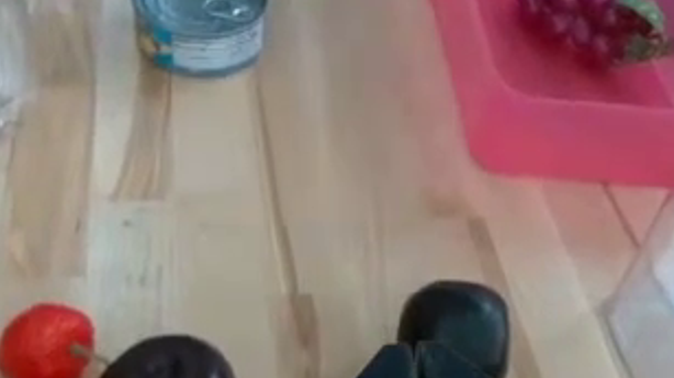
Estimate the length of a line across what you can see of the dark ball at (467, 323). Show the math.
Physical size: about 4.9 cm
Endpoints: (406, 298), (510, 341)
Apparent size = sqrt((510 - 406)^2 + (341 - 298)^2) = 113 px
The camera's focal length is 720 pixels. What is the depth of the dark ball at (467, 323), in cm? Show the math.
Depth = focal length * physical size / apparent size = 720 * 4.9 / 113 = 31.2 cm
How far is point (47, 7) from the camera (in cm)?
47.1
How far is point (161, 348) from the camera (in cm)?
28.1
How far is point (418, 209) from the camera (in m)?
0.416
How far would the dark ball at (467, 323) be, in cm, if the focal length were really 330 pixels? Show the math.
Depth = focal length * physical size / apparent size = 330 * 4.9 / 113 = 14.3 cm
